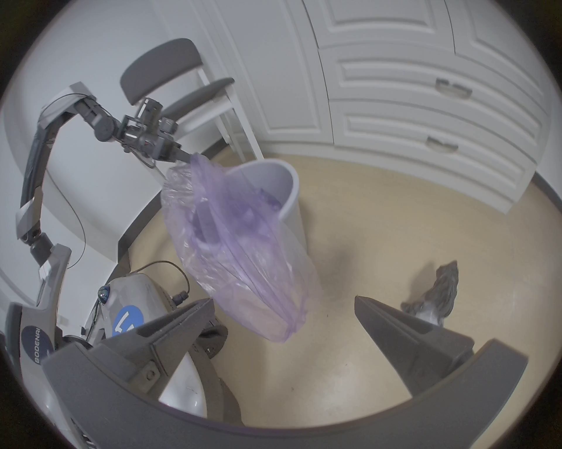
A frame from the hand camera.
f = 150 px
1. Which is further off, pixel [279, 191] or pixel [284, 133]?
Pixel [284, 133].
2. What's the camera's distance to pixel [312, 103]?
Around 474 mm.
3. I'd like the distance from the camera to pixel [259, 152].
Around 533 mm.
